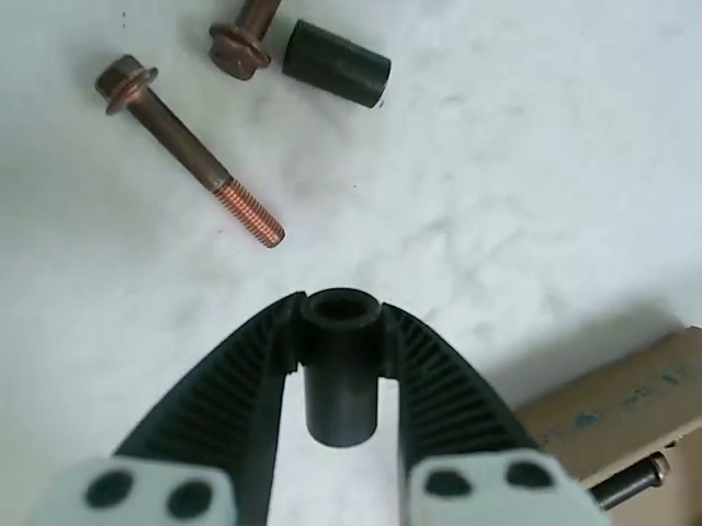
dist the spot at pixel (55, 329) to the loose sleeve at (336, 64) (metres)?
0.136 metres.

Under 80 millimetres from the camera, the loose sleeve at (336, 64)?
No.

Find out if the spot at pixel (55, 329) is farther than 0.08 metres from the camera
Yes.

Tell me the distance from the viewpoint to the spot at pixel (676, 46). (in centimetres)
23.2 centimetres.

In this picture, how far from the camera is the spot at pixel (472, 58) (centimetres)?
20.5 centimetres.

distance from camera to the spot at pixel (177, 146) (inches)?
6.7 inches.

